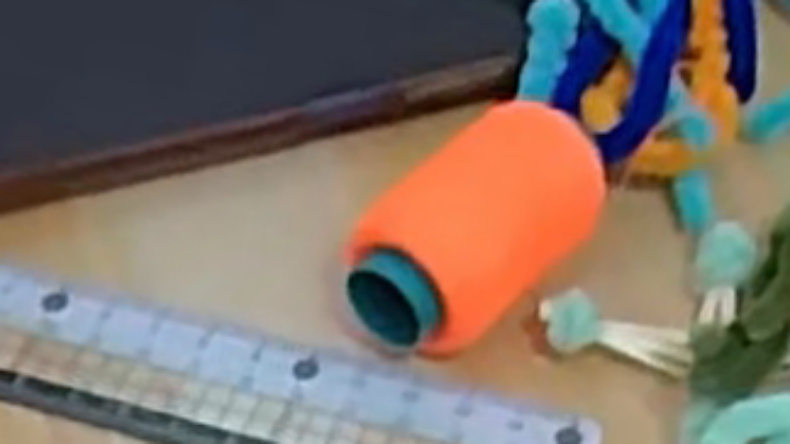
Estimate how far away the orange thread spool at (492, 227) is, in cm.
35.3
